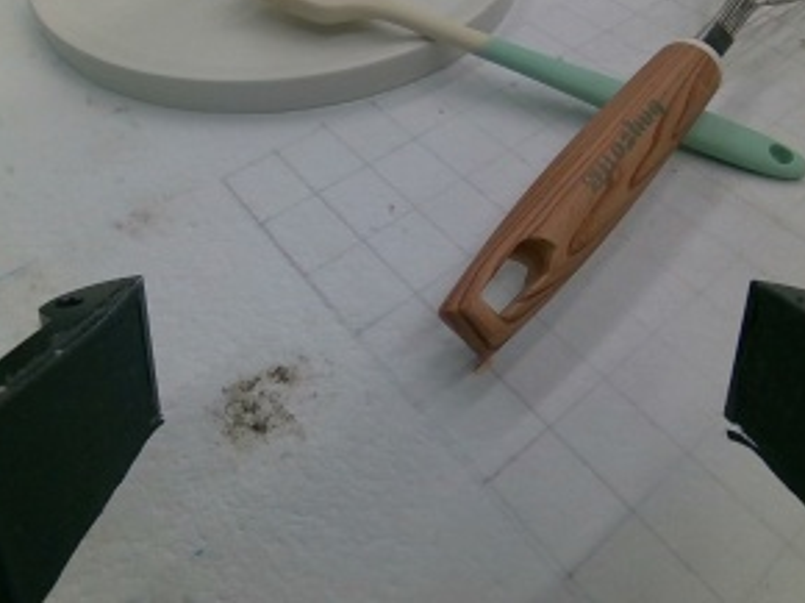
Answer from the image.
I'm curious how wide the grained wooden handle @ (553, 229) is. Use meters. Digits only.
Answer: 0.021
